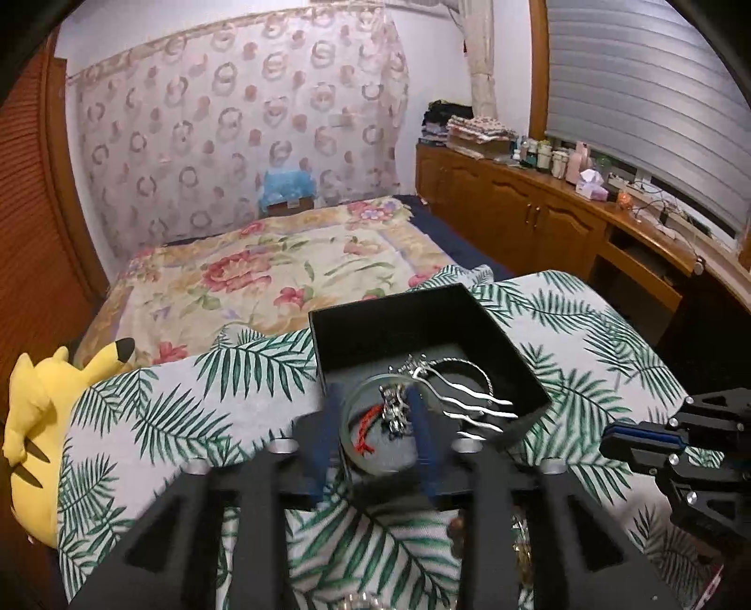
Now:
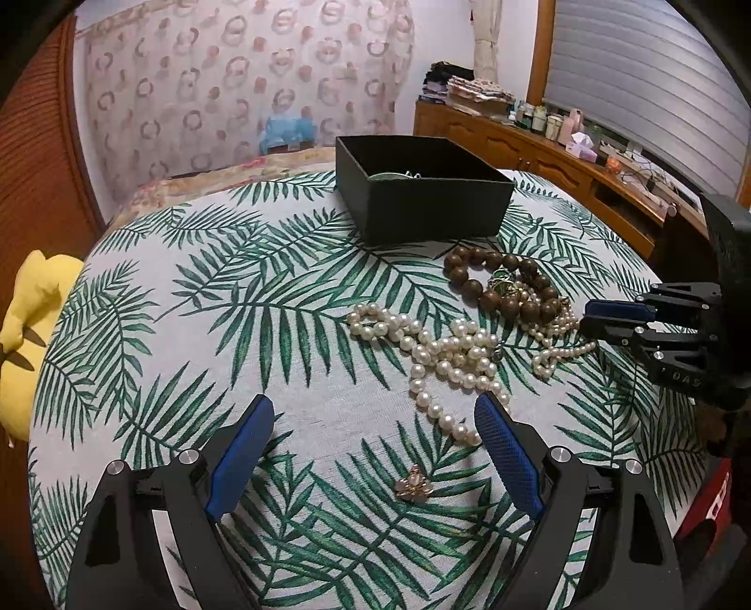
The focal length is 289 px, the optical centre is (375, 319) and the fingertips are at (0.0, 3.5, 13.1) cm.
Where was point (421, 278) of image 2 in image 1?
[420, 546]
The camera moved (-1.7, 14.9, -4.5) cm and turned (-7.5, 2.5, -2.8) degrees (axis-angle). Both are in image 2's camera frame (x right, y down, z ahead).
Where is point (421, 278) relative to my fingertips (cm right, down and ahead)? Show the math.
Match in image 1: (420, 546)
Lens distortion: too large to triangulate
Depth ≈ 19.8 cm
Right of the camera = (x − centre x) × depth / focal length = (421 − 375) × 19.8 / 289 = 3.2 cm
Down from the camera = (y − centre y) × depth / focal length = (278 − 319) × 19.8 / 289 = -2.8 cm
Offset = (right, down, depth) − fingertips = (3.2, -2.8, 19.8) − (0.0, 3.5, 13.1) = (3.2, -6.3, 6.7) cm
Between the fingers? no
